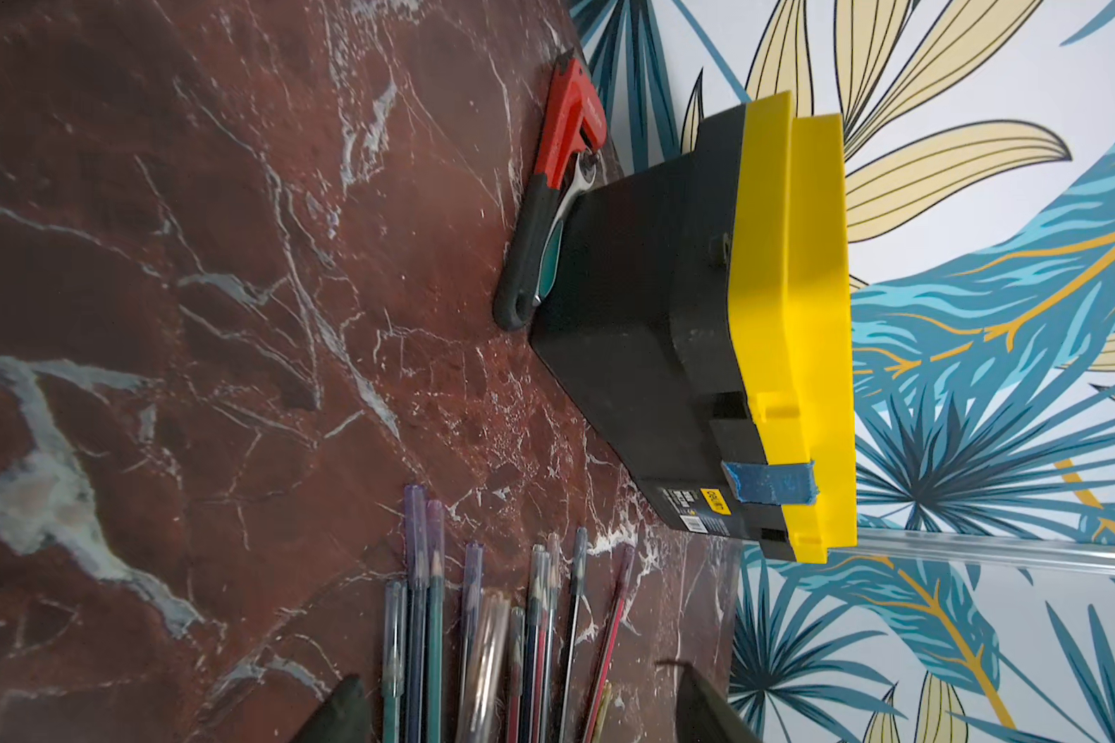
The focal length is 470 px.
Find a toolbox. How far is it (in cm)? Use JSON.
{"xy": [693, 315], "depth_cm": 23.8}
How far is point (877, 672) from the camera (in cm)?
75.3
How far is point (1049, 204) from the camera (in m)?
0.42
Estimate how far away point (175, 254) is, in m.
0.15
